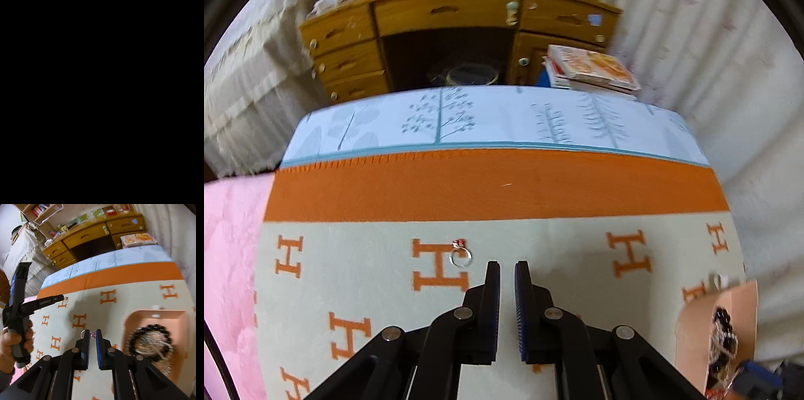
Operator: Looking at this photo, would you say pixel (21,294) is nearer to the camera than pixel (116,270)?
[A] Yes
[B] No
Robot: A
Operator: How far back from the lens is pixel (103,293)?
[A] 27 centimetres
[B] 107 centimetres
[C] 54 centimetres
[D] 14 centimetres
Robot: A
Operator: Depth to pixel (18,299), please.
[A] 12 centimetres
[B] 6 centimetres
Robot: A
